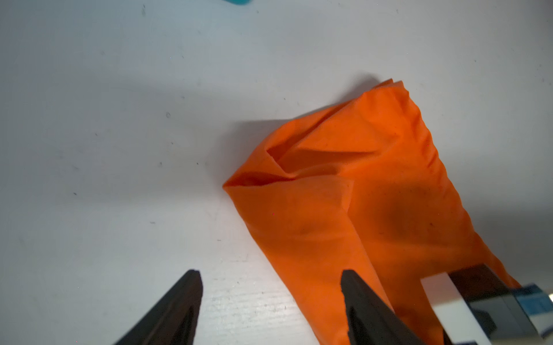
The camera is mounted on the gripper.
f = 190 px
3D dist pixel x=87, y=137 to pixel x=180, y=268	0.143 metres
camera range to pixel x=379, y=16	0.270 metres
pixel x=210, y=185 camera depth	0.197 metres
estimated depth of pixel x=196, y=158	0.197 metres
